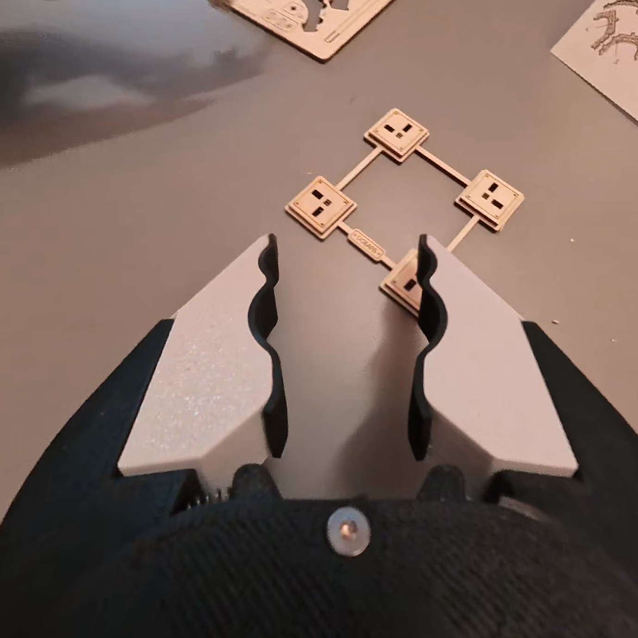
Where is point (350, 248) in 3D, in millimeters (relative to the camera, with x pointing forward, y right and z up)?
(172, 15, 35)

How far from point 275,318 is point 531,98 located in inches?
7.62

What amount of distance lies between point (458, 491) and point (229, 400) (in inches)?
1.69

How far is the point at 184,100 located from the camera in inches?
7.71

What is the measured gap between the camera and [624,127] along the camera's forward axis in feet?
0.595

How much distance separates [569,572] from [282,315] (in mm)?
131

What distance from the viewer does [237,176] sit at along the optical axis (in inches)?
7.23

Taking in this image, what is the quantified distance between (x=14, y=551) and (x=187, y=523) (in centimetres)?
2.4

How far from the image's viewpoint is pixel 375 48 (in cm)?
20.1

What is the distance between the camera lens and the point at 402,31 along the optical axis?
20.4cm

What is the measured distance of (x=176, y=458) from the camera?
68mm

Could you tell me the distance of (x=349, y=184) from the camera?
7.08 inches

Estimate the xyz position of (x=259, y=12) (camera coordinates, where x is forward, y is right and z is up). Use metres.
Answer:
(0.207, -0.036, 0.187)

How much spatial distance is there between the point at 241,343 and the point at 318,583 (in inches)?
1.92

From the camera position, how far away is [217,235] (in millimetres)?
176

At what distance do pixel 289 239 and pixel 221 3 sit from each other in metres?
0.126

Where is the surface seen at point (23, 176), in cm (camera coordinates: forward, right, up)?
(18.7, -14.4, 7.2)

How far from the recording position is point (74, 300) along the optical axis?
17.1 centimetres
